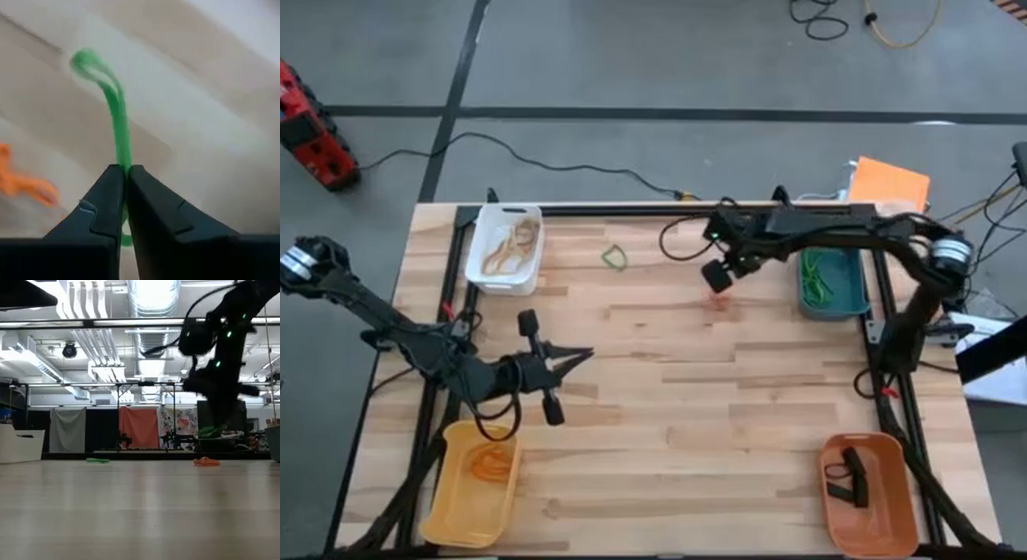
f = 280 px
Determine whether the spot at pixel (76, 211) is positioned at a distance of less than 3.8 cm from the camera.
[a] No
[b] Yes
[a] No
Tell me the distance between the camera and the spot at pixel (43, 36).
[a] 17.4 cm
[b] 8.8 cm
[a] 17.4 cm
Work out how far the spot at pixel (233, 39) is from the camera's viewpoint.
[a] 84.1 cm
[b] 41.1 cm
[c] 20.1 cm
[c] 20.1 cm
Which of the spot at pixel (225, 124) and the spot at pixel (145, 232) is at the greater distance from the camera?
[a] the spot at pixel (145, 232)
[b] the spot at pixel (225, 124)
[b] the spot at pixel (225, 124)
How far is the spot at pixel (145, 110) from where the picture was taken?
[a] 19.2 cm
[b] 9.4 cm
[a] 19.2 cm
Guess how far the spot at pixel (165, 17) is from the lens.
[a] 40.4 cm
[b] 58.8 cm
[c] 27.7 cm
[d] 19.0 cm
[d] 19.0 cm
